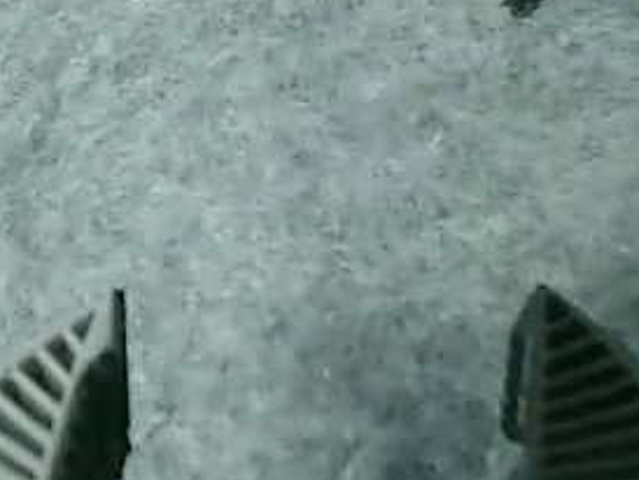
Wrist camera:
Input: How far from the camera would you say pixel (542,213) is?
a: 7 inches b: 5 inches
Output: a
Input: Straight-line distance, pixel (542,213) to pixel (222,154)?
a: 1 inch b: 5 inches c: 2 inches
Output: c
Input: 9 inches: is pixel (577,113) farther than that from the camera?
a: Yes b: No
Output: b
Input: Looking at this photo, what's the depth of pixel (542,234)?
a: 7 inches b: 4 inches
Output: a
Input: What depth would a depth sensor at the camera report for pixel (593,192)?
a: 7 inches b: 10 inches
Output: a
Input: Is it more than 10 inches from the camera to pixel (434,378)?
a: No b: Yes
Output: a
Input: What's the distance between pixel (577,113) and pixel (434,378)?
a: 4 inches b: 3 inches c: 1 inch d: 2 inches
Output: d
